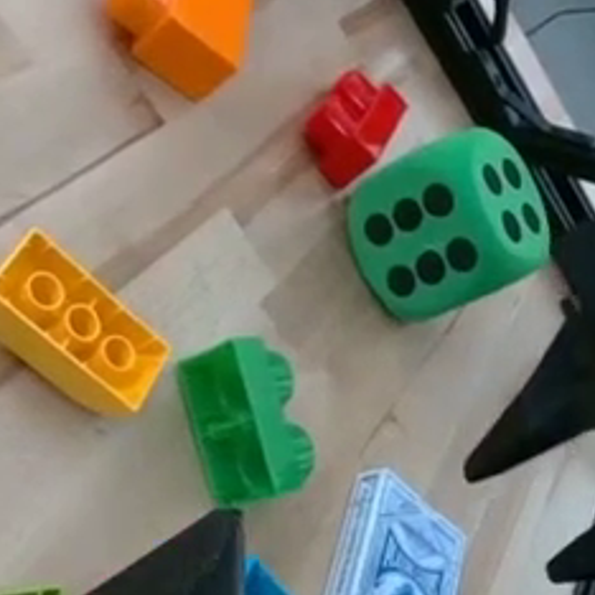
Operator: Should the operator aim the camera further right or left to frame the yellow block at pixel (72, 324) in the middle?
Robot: left
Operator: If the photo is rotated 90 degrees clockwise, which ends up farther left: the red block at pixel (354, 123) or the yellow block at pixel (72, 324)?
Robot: the yellow block
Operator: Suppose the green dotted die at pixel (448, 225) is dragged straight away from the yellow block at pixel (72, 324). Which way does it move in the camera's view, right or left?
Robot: right
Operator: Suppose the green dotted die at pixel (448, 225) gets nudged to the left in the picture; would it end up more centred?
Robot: yes
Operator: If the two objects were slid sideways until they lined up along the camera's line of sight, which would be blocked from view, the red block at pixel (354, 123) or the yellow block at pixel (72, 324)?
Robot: the red block
